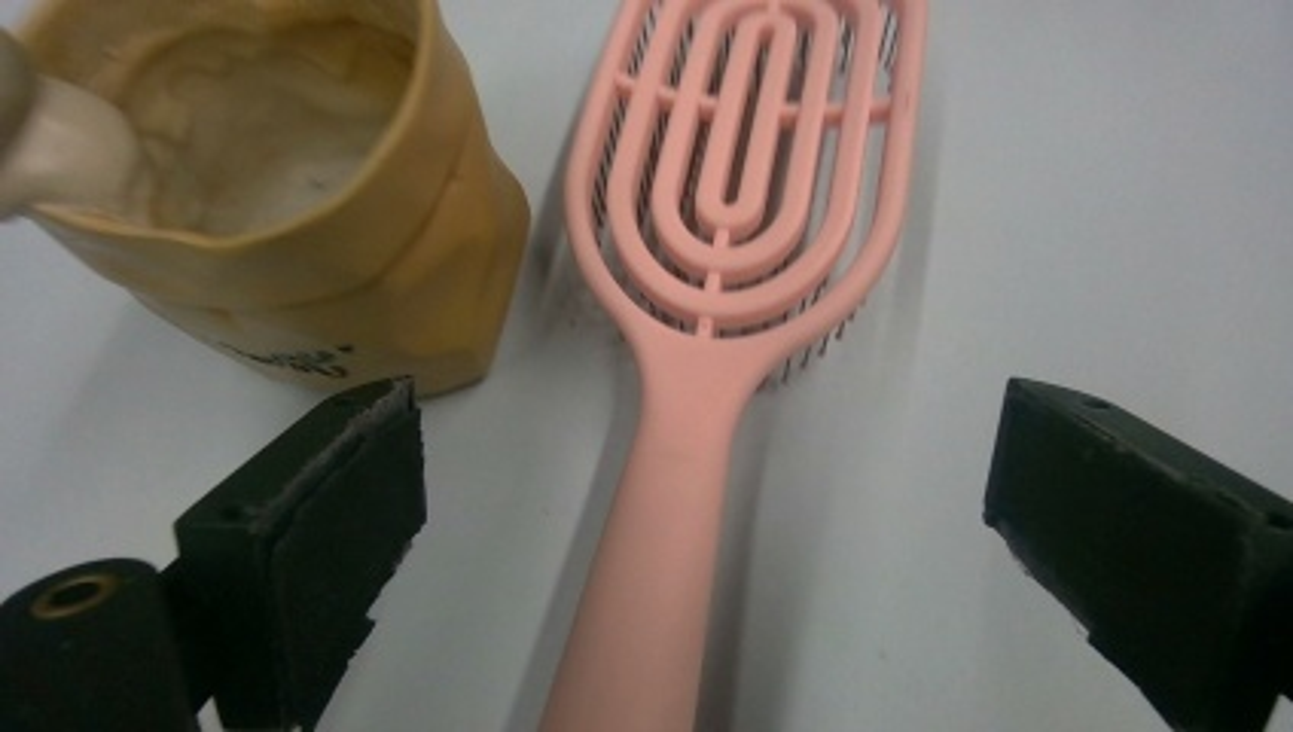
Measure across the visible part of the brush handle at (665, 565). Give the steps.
True size: about 2.2 cm
Edge pixels: (599, 548), (711, 578)
Apparent size = sqrt((711 - 599)^2 + (578 - 548)^2) = 116 px
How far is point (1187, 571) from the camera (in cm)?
6.3
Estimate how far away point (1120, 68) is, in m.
0.189
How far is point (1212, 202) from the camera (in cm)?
17.2
